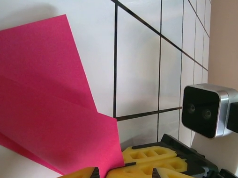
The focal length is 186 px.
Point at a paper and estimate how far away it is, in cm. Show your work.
Location: (45, 117)
Endpoints: (20, 26), (56, 171)
Apparent size = √((56 - 20)² + (171 - 26)²) = 149 px
True size ≈ 8.2 cm
Depth = focal length · true size / apparent size = 186 · 8.2 / 149 = 10.2 cm
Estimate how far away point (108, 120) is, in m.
0.119
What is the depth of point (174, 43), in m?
0.285
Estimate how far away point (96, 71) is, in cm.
13.9
